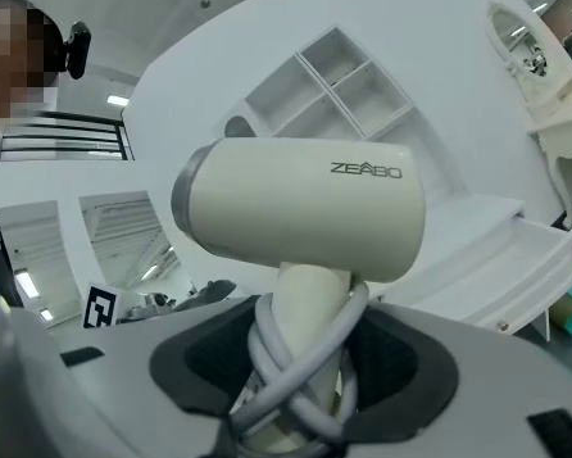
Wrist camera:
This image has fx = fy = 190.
Can you see whether the spot at column 317, row 288 or the spot at column 449, row 157 is farther from the camera?
The spot at column 449, row 157.
Report the depth value at the spot at column 436, row 123. Report lengths in millimeters.
676 mm.
In this picture, how far from the camera is the cream hair dryer at column 300, row 209 in millimeters?
81 mm.
Please report the distance between the lens and the spot at column 226, row 309. Report lengths in millimeters.
92 mm.
Can you tell me which is farther away, the spot at column 259, row 335 or the spot at column 439, row 91?
The spot at column 439, row 91.
How much distance lies between the cream hair dryer at column 300, row 209 and the spot at column 226, row 309, point to point in millimeters?
61 mm.
What is the direct line distance between the spot at column 449, row 157 and the spot at column 390, row 189 in millimeters?
1007 mm.
Quick one: depth of the spot at column 390, row 189 in millimeters?
75 mm.
